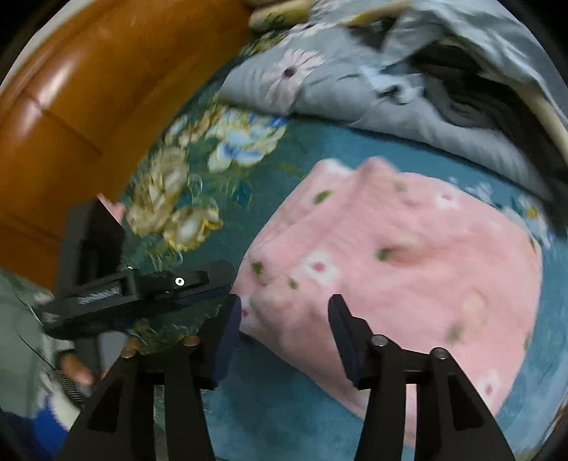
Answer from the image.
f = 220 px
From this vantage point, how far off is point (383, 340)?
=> Estimated at 0.07 m.
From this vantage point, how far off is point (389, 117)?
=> Estimated at 0.26 m.
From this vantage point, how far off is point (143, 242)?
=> Estimated at 0.38 m.
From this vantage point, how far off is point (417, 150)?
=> Estimated at 0.26 m.
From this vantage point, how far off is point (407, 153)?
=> Estimated at 0.27 m.
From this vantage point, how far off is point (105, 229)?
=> Estimated at 0.12 m.
